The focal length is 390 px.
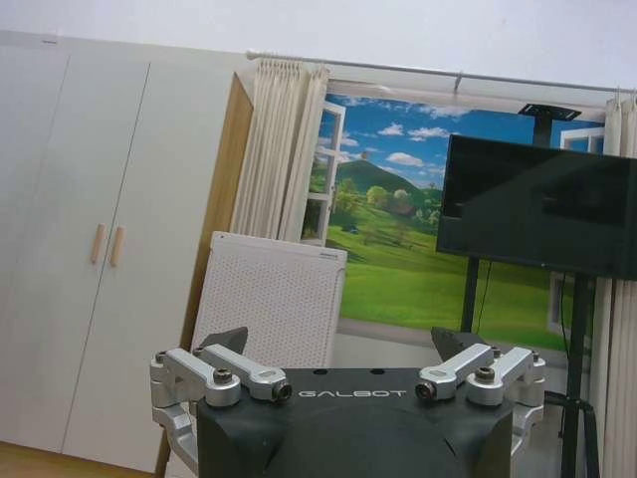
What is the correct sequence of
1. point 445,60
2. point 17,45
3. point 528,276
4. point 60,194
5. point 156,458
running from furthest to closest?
point 17,45
point 445,60
point 528,276
point 60,194
point 156,458

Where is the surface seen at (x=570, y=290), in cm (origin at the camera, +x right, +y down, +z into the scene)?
(126.2, 23.3, 195.6)

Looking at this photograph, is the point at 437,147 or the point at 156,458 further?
the point at 437,147

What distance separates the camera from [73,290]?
164.0 centimetres

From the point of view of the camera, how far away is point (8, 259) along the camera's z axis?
5.501 feet

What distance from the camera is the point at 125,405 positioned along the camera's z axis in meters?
1.563

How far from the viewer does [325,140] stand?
2.172 meters

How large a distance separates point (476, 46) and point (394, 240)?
1.200m

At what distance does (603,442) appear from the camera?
1.729 m

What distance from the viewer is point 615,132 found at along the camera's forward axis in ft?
6.344

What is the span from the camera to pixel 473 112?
212.6cm

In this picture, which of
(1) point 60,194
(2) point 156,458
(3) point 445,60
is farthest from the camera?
(3) point 445,60

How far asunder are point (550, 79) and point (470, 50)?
462 mm

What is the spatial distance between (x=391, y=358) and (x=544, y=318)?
791mm

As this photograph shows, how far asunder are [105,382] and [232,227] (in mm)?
871

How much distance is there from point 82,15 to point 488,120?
253.6 centimetres

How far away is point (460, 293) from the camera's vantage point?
200.1 cm

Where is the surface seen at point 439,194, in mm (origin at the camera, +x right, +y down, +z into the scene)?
(631, -260, 2068)

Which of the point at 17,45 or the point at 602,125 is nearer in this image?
the point at 602,125

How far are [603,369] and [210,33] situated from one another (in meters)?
2.741

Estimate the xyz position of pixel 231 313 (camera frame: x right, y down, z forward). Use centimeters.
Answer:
(-35.0, 27.4, 155.2)

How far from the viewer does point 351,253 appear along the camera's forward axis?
2062 millimetres
